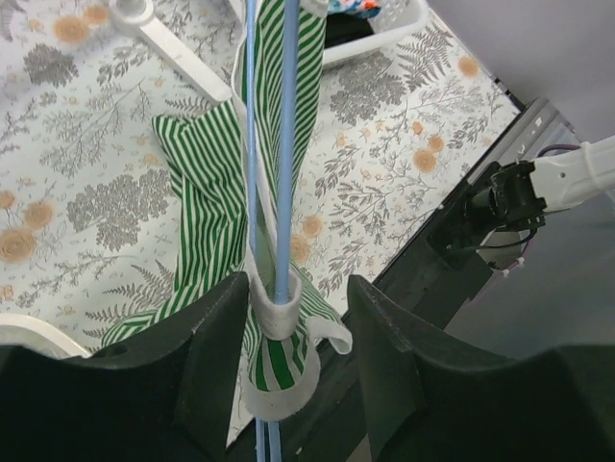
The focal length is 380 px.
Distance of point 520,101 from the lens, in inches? Looks like 27 inches.
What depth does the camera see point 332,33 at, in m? It's roughly 0.54 meters from the lens.
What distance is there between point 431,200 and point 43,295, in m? It's about 0.53 meters.
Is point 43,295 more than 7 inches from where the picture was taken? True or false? true
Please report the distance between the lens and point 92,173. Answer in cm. Depth: 46 centimeters.
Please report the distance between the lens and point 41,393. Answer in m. That's 0.04 meters.
